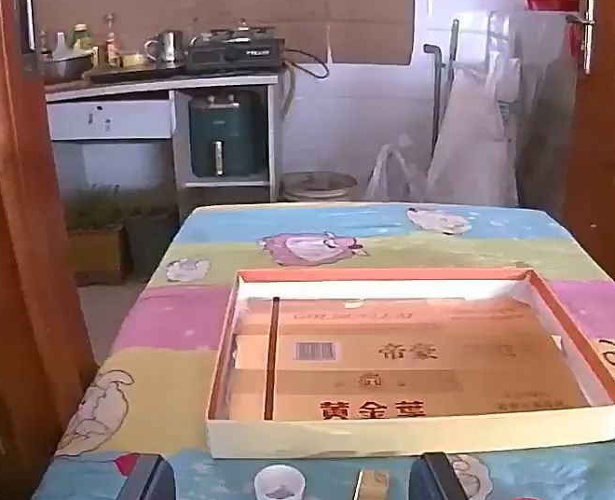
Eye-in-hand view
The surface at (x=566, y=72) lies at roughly 168 centimeters from the camera.
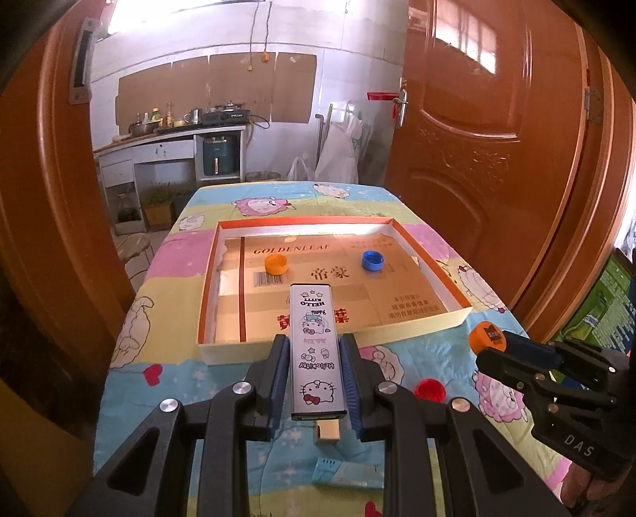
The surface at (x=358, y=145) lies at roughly 135 centimeters from the camera.
